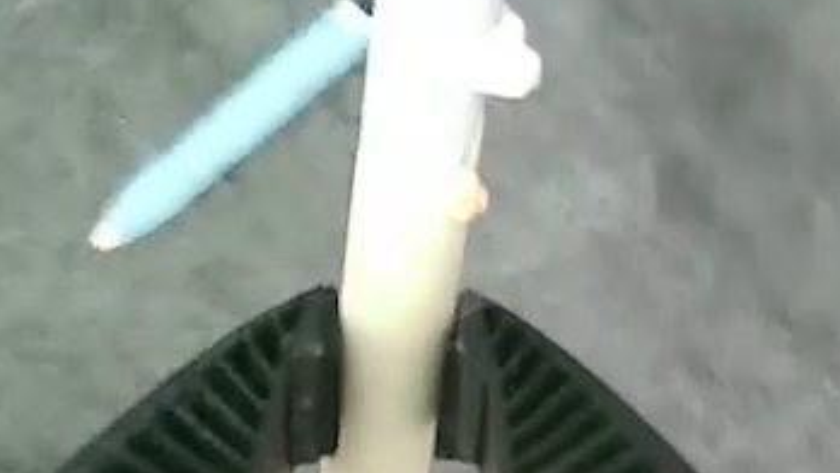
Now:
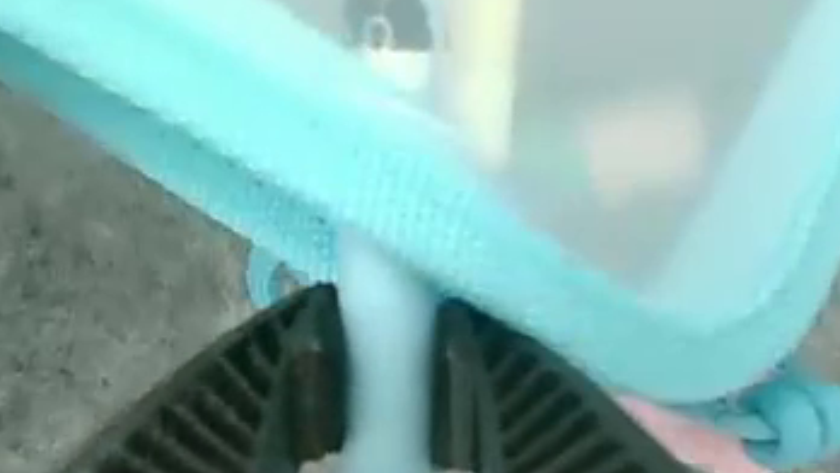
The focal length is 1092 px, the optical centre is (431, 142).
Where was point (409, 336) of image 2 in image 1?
moved
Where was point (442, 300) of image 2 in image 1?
moved
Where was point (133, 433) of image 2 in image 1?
on the gripper
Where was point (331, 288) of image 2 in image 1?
on the gripper
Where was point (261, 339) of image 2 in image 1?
on the gripper
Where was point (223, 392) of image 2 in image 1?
on the gripper
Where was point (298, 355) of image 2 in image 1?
on the gripper
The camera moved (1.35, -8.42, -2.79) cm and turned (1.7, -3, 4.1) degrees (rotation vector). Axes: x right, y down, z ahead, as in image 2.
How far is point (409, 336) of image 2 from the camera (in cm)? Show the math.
Match in image 1: it moved, so can't triangulate
Depth by eye ~ 13.0 cm
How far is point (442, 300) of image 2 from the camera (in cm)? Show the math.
Match in image 1: it moved, so can't triangulate
Depth by eye ~ 13.6 cm
